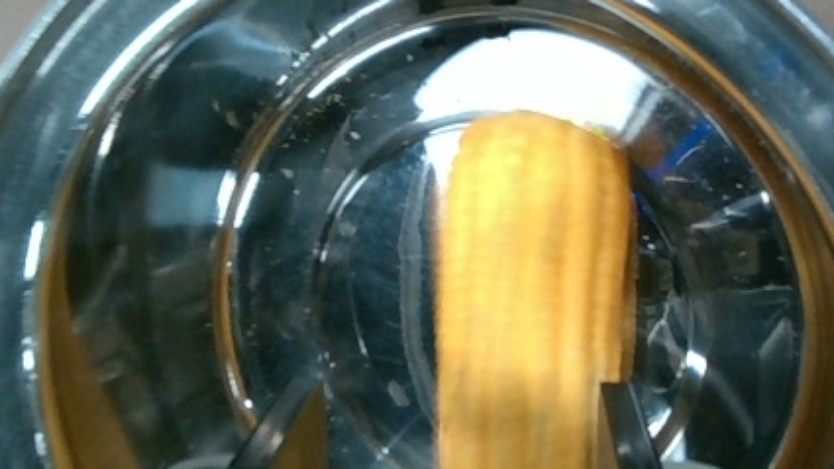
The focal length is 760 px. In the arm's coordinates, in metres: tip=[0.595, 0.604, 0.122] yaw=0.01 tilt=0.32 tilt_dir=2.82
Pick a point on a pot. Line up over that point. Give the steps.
Pot: at (203, 165)
Spot straight below the gripper: (506, 378)
Offset right in the picture ≈ -0.095 m
Offset up in the picture ≈ 0.054 m
Picture right, in the arm's axes = (cos(yaw), sin(yaw)) = (cos(0.01), sin(0.01)) = (1.000, 0.010)
Picture up, in the arm's axes = (-sin(yaw), cos(yaw)) = (-0.010, 1.000)
Move = offset right * picture right + offset up * picture up = -0.095 * (1.000, 0.010) + 0.054 * (-0.010, 1.000) = (-0.096, 0.053) m
Target = tip + move = (0.595, 0.604) + (-0.096, 0.053) = (0.499, 0.657) m
Length of the move = sqrt((-0.096)^2 + 0.053^2) = 0.110 m
Lined up before moving (within 0.02 m)? 0.110 >= 0.02, so no
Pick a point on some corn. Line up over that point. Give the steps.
Corn: at (534, 297)
Spot straight below the gripper: (506, 378)
Offset right in the picture ≈ 0.007 m
Offset up in the picture ≈ 0.020 m
Picture right, in the arm's axes = (cos(yaw), sin(yaw)) = (cos(0.01), sin(0.01)) = (1.000, 0.010)
Picture up, in the arm's axes = (-sin(yaw), cos(yaw)) = (-0.010, 1.000)
Move = offset right * picture right + offset up * picture up = 0.007 * (1.000, 0.010) + 0.020 * (-0.010, 1.000) = (0.007, 0.020) m
Target = tip + move = (0.595, 0.604) + (0.007, 0.020) = (0.602, 0.624) m
Length of the move = sqrt(0.007^2 + 0.020^2) = 0.021 m
Lined up before moving (within 0.02 m)? 0.021 >= 0.02, so no
